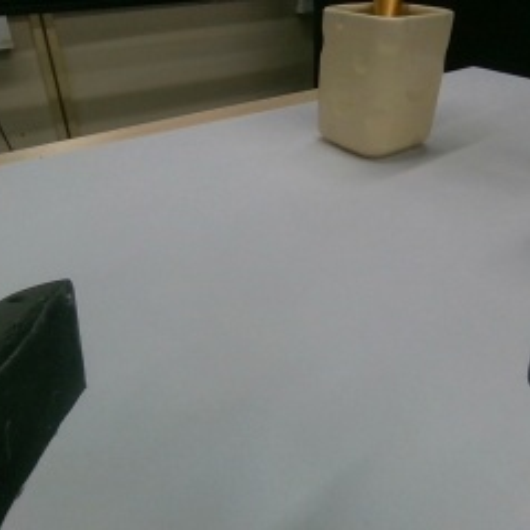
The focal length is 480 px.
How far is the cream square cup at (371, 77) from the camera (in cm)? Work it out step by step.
Actual span ≈ 9.8 cm
Edge pixels: (318, 74), (440, 83)
Span in pixels = √((440 − 318)² + (83 − 74)²) = 122 px
Distance from the camera = focal length × actual span / span in pixels = 480 × 9.8 / 122 = 38.6 cm
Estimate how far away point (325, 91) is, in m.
0.406
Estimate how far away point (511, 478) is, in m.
0.169
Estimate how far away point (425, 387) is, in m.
0.203
